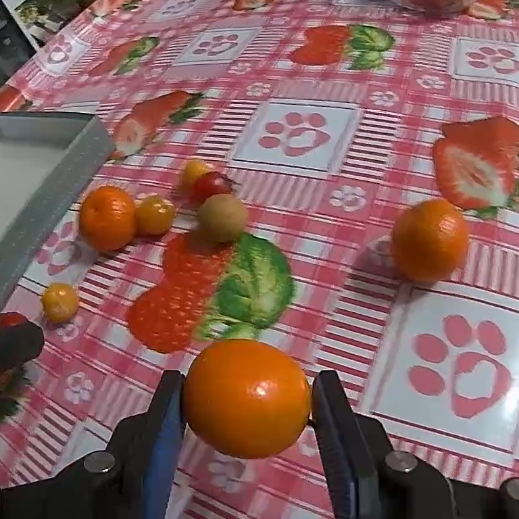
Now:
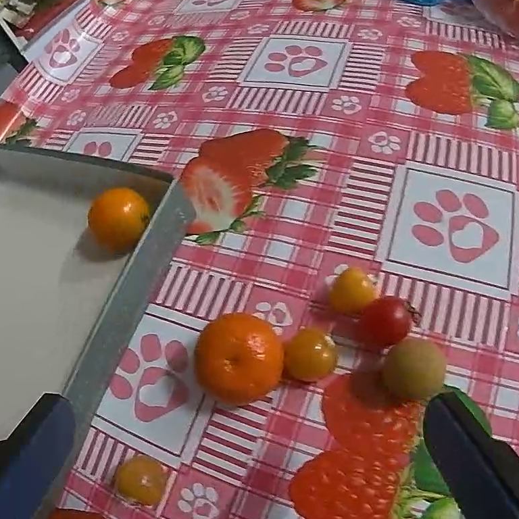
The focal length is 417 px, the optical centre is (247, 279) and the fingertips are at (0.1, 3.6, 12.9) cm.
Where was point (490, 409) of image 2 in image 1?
[291, 255]
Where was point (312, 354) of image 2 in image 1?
[152, 211]
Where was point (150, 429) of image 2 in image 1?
[53, 280]
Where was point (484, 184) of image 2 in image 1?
[329, 106]
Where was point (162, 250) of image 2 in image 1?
[83, 165]
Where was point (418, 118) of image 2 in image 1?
[291, 70]
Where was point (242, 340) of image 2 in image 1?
[105, 203]
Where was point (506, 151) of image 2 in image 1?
[359, 83]
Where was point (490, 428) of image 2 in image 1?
[289, 269]
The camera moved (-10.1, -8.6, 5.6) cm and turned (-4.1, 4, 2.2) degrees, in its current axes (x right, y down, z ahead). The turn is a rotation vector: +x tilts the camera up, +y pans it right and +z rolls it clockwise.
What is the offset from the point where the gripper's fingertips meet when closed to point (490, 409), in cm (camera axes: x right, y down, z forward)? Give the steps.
In image 1: (291, 255)
Lens distortion: too large to triangulate
Estimated depth: about 15.6 cm
Right of the camera: about 10.8 cm
Down from the camera: about 5.8 cm
From the fingertips = (right, down, depth) - fingertips = (10.8, 5.8, 15.6) - (0.1, 3.6, 12.9) = (10.7, 2.2, 2.7) cm
Would the fingertips close on that exact spot? no
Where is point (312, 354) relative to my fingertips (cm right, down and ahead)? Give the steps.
In image 1: (152, 211)
Lens distortion: small
Corrected for the turn = (152, 211) rotated by (4.1, -4, -2.2) degrees = (116, 183)
Disparity in x = 116 - 312 = -196 px
Pixels from centre = 116 - 247 = -131 px
Depth = (focal length * move right - pixels from centre * move ahead) / disparity = (417 * (-10.1) - (-131) * 5.6) / (-196) = (-4211.7 - (-733.6)) / (-196) = -3478.1 / (-196) = 17.7 cm
Right of the camera = (x - centre x) * depth / focal length = (312 - 247) * 17.7 / 417 = 2.8 cm
Down from the camera = (y - centre y) * depth / focal length = (354 - 279) * 17.7 / 417 = 3.2 cm
From the fingertips = (right, down, depth) - fingertips = (2.8, 3.2, 17.7) - (0.1, 3.6, 12.9) = (2.7, -0.4, 4.8) cm
Would the fingertips close on that exact spot? no
